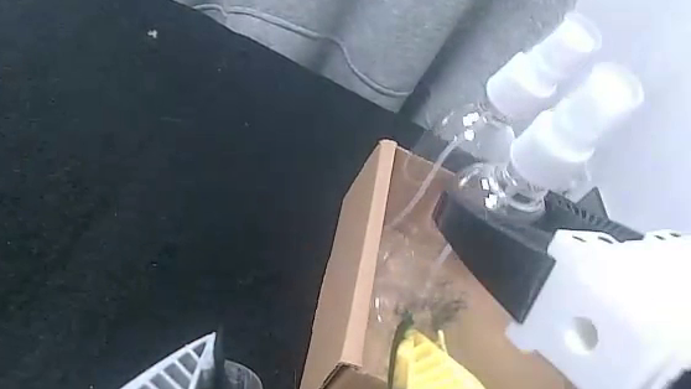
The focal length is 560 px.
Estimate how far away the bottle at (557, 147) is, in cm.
21.1
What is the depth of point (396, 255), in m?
0.301
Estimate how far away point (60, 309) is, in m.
0.219
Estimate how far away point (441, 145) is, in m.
0.260
